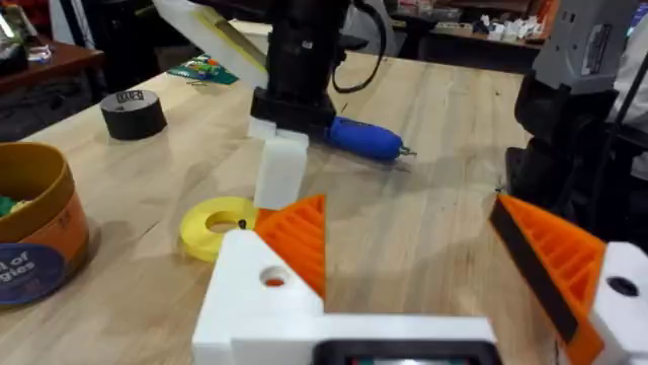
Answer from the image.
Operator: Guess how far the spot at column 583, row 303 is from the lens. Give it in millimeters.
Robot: About 142 millimeters.
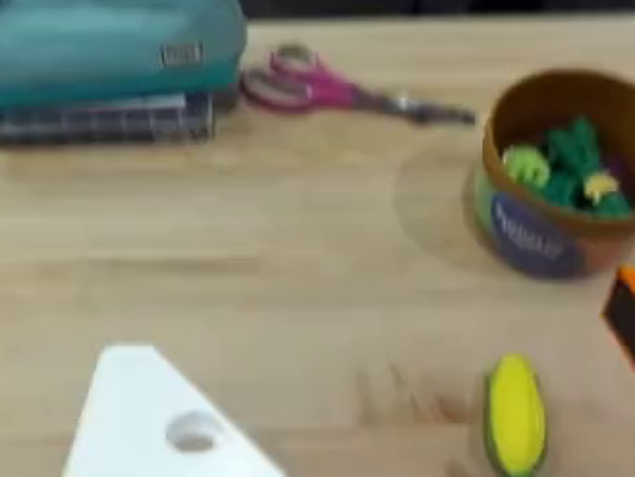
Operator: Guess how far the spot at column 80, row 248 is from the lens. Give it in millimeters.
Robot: About 554 millimeters.
